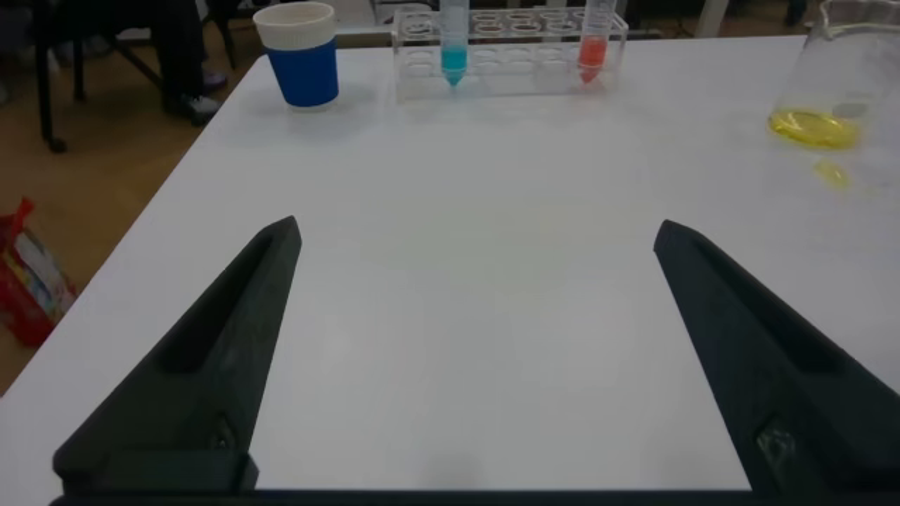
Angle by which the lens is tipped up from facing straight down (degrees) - 46°
